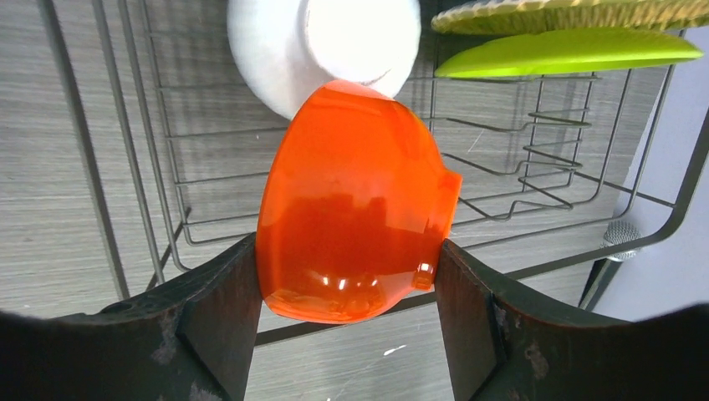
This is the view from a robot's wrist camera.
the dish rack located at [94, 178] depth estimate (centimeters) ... 24
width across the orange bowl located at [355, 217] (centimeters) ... 7
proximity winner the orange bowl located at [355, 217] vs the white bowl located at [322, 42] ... orange bowl
